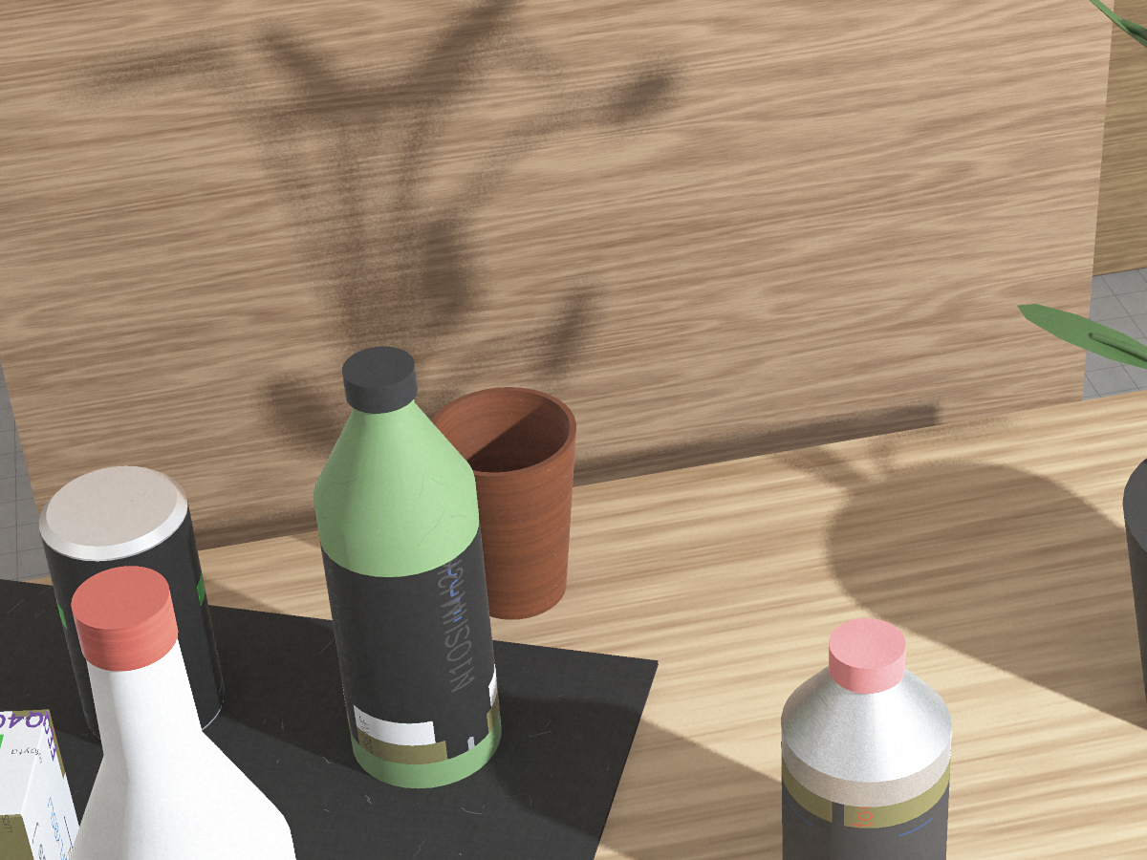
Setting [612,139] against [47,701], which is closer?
[47,701]

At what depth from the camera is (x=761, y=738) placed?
109.8 centimetres

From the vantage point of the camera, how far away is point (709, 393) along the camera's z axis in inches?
65.29

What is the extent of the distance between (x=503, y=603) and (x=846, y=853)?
266 millimetres

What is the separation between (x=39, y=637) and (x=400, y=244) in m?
0.449

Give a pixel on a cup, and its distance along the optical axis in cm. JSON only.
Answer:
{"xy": [520, 497], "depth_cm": 112.1}

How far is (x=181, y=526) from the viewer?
105.8 centimetres

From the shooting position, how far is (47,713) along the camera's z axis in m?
1.024

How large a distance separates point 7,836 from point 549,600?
30.5cm

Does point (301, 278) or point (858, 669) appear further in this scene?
point (301, 278)

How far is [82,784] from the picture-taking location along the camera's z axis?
1.096m

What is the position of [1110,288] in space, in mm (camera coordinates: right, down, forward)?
(559, -148, 2494)

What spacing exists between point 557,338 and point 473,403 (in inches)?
17.55

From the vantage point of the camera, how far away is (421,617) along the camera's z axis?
3.355 feet

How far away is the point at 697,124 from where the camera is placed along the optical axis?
60.37 inches

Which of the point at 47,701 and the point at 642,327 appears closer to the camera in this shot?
the point at 47,701

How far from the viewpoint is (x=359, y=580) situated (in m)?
1.014

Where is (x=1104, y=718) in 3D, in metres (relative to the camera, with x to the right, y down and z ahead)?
(0.243, 0.132, 1.095)
